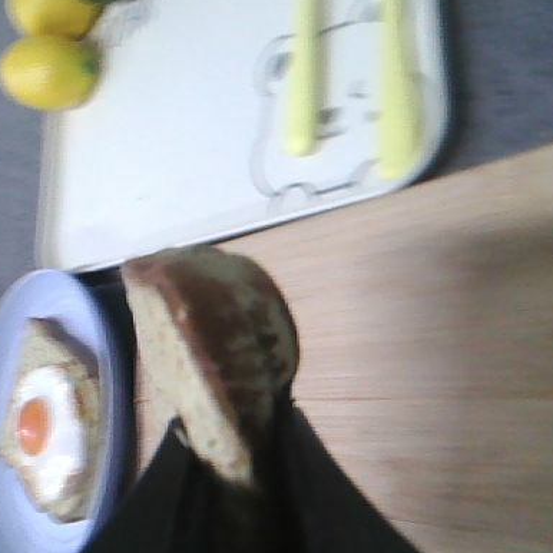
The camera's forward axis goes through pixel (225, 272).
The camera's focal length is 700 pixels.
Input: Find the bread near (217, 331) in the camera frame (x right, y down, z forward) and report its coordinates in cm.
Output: -0.1, 0.8, 9.8
